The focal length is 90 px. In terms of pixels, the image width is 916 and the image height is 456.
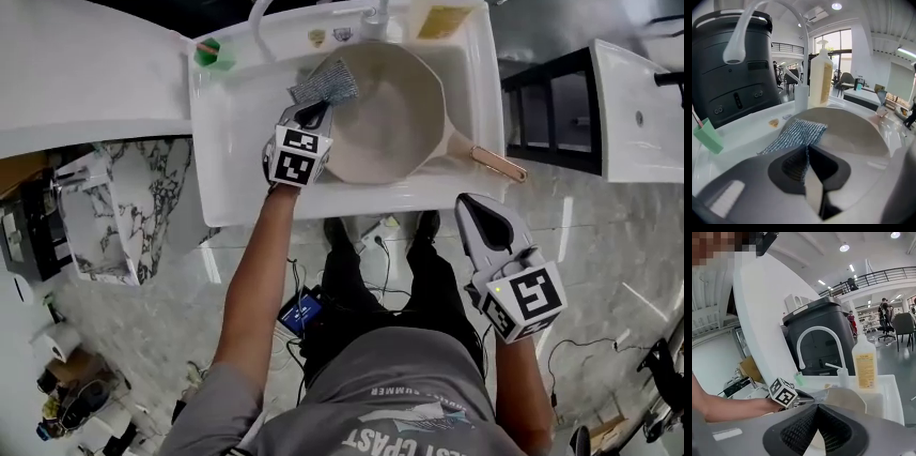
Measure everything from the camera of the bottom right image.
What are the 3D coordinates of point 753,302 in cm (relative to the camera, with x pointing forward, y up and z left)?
(63.6, 32.7, 39.1)

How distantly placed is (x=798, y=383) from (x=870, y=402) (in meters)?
0.501

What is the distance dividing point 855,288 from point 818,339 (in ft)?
19.951

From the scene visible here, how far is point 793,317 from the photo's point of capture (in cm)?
72.4

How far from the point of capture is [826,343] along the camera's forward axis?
0.671 metres

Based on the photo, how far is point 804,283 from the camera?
9.774ft

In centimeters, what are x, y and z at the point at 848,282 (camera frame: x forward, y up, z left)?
(471.2, 410.4, -267.0)

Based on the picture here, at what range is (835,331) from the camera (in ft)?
2.081

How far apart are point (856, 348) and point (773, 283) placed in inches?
95.15

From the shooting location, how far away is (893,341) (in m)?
1.875

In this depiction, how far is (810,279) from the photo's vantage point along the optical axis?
16.279 feet

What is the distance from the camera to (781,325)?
0.847 meters

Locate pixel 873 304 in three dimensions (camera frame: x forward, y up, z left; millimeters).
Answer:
(4693, 2906, -4557)

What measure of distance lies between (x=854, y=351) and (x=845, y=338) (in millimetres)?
334

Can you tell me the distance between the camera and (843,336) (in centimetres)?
62.2

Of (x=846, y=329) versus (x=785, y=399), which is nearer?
(x=785, y=399)

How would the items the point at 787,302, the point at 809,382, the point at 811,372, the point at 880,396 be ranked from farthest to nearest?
the point at 787,302
the point at 811,372
the point at 809,382
the point at 880,396

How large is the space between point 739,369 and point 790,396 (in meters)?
2.062

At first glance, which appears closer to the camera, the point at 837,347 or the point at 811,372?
the point at 837,347

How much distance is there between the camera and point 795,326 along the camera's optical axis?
0.787 m

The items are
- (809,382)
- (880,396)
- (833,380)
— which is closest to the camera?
(880,396)

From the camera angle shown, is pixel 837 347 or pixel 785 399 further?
pixel 837 347

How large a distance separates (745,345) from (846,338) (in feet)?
7.777
